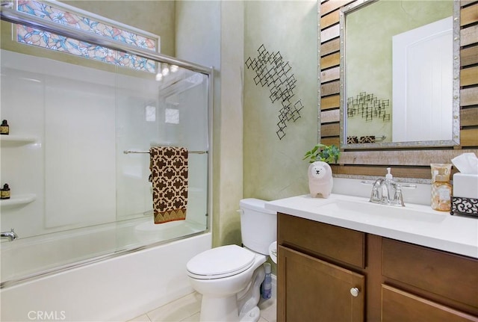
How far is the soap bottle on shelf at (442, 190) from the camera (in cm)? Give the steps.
Opposite edges: (440, 163), (441, 211)
Physical span ≈ 20.7 cm
Span in the image = √((441 - 440)² + (211 - 163)²) = 48 px
Focal length ≈ 230 px
Distance = focal length × physical span / span in the image = 230 × 20.7 / 48 = 99.2 cm
